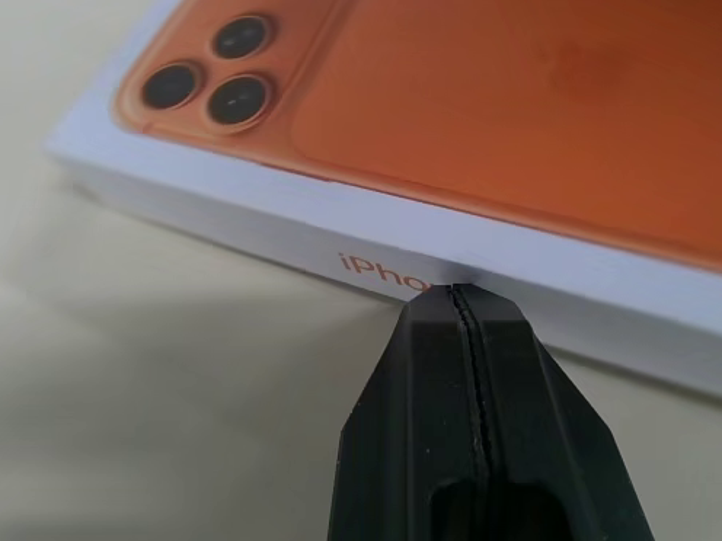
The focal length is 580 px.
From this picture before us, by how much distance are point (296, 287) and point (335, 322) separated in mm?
13

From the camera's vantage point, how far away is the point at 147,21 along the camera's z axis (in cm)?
13.5

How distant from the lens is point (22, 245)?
0.142 meters

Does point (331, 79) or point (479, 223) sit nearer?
point (479, 223)

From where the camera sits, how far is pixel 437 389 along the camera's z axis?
6.6 centimetres

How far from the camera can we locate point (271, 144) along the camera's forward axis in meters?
0.108

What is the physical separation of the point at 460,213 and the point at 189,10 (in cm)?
8.6

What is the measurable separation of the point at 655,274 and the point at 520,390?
0.032 meters

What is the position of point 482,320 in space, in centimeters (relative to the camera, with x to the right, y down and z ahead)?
(1.7, 0.7, 7.8)

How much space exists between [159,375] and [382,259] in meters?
0.054

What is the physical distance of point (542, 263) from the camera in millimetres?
84

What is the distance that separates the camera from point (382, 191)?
96mm

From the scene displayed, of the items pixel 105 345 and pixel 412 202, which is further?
pixel 105 345

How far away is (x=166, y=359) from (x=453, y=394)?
0.244 feet

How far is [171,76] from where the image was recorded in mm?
124

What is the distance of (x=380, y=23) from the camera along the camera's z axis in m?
0.117

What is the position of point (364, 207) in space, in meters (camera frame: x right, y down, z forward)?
(0.001, -0.011, 0.095)

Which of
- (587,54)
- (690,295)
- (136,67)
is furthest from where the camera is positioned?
(136,67)

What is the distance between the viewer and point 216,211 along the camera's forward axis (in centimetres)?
11.3

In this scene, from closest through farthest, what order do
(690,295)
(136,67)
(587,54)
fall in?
(690,295) < (587,54) < (136,67)

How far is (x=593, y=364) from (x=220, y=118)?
0.087 m

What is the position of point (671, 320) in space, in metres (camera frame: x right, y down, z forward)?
(0.043, 0.007, 0.077)

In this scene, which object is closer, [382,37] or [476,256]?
[476,256]
